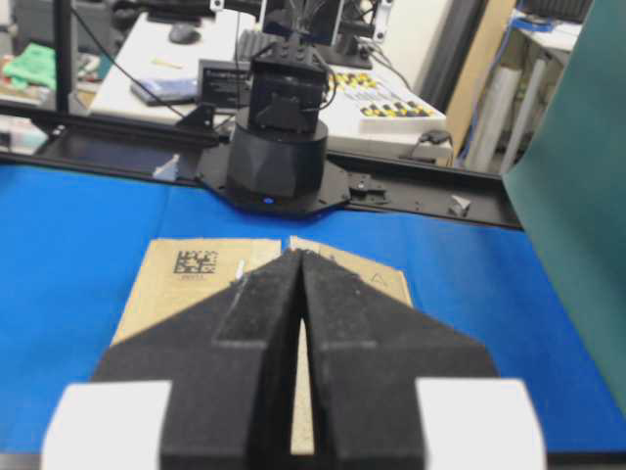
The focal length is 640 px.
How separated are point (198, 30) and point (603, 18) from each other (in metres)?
1.045

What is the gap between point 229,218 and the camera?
77.4 cm

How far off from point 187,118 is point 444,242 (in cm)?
45.4

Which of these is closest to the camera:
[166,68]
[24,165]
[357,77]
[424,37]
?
[24,165]

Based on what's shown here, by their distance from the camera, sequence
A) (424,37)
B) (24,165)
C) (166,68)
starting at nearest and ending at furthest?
(24,165), (166,68), (424,37)

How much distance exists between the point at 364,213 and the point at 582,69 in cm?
34.1

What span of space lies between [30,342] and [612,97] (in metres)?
0.677

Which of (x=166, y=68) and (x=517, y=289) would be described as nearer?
(x=517, y=289)

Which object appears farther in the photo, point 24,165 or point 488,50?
point 488,50

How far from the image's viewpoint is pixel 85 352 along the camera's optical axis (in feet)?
1.775

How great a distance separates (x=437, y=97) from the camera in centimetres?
232.1

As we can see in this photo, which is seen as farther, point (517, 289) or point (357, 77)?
point (357, 77)

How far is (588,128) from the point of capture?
0.793 m

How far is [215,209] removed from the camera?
0.790m

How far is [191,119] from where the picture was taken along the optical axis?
1.004m

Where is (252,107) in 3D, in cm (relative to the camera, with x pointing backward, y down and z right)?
(-74.8, -16.0, -6.6)

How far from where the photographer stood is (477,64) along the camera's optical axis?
2.540 meters

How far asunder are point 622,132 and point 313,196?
370mm

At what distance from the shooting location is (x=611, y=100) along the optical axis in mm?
746

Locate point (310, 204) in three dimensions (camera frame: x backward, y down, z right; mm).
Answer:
(-804, -50, 2)

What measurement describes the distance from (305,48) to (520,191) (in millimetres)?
410

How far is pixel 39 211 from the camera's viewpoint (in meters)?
0.718

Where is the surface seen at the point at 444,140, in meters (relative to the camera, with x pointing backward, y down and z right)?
(-1.258, -0.204, 0.269)
